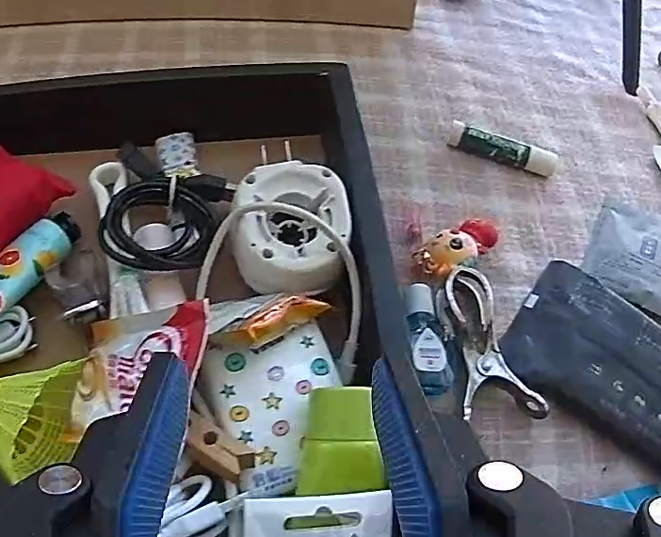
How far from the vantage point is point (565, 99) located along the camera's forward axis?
0.386m

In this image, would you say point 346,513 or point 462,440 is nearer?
point 462,440

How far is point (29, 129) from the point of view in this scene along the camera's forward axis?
29.8 cm

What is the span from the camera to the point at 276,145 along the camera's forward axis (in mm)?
332

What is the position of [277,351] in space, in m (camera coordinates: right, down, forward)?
(-0.021, 0.033, 0.226)

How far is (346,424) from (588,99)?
32.5 cm

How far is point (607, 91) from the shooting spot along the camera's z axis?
0.395 m

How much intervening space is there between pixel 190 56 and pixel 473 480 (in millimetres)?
365

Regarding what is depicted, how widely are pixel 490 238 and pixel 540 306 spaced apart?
44 mm

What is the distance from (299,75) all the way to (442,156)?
0.100 m

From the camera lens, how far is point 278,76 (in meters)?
0.304

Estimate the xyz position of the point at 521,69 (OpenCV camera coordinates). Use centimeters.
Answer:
(14.6, -14.6, 39.9)

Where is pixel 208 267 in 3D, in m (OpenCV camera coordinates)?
(-0.053, 0.000, 0.251)

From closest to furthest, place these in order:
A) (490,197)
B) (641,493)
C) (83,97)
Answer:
1. (641,493)
2. (83,97)
3. (490,197)

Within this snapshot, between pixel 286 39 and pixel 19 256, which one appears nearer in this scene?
pixel 19 256

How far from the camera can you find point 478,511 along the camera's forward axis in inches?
2.99

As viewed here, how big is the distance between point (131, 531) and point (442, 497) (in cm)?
4.4

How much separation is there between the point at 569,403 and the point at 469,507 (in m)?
0.206

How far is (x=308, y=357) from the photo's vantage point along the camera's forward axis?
0.229m

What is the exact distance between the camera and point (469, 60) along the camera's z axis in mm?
399

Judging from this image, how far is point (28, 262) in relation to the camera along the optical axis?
0.244m

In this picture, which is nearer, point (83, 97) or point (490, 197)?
point (83, 97)

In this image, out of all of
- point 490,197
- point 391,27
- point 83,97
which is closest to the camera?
point 83,97
